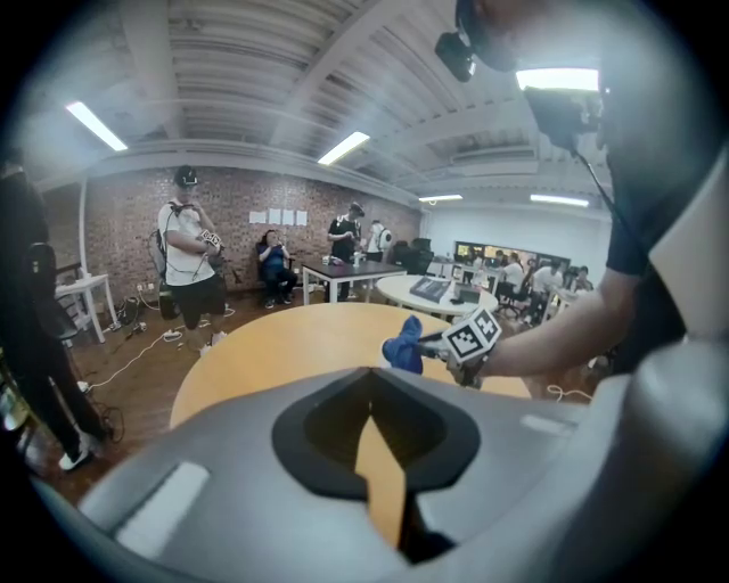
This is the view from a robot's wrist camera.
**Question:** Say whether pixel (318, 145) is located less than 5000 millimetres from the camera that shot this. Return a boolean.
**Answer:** True

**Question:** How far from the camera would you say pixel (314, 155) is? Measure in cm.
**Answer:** 275.8

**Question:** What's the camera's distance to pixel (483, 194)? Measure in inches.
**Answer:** 138.2

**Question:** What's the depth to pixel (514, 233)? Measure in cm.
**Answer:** 348.2

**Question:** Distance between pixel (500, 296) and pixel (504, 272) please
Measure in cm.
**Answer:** 51.4

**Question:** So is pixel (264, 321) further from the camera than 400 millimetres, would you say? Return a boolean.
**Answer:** True

